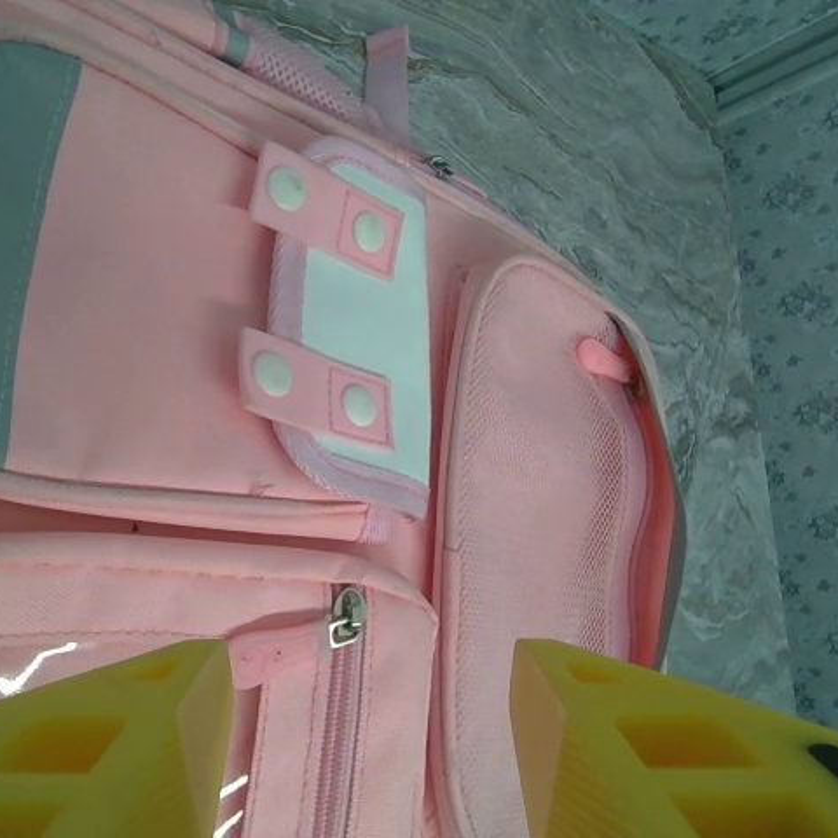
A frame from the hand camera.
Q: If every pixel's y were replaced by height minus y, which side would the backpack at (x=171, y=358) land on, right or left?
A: left
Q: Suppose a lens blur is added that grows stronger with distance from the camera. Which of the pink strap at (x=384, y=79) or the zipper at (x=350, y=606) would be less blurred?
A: the zipper
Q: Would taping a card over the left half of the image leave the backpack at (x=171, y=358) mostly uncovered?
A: no
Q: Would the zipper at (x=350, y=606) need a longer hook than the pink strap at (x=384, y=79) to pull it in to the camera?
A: no
